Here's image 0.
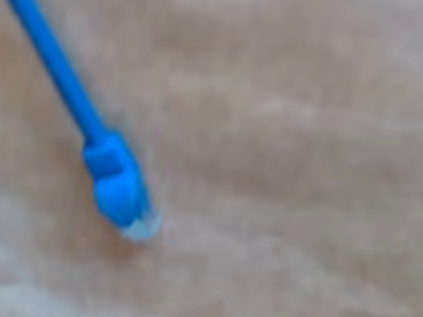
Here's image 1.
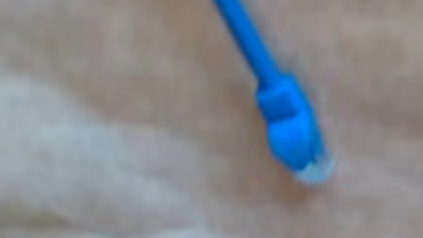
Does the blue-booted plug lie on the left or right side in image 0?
left
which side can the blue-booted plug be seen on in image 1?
right
